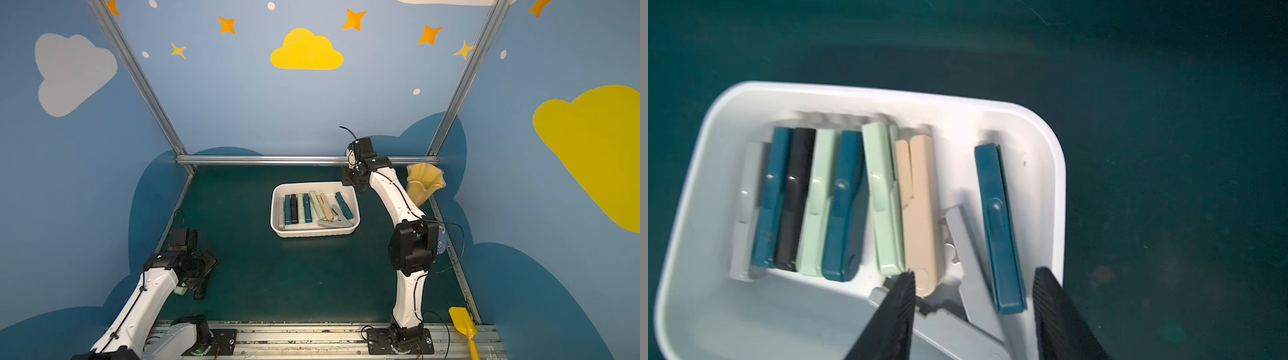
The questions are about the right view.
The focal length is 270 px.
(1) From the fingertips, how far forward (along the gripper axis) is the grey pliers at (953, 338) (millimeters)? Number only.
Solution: 82
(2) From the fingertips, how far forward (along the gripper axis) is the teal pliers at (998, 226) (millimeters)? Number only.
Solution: 125
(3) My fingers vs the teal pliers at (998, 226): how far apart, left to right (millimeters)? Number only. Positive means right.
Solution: +28
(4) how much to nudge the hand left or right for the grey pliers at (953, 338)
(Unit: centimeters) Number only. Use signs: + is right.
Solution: -1.3
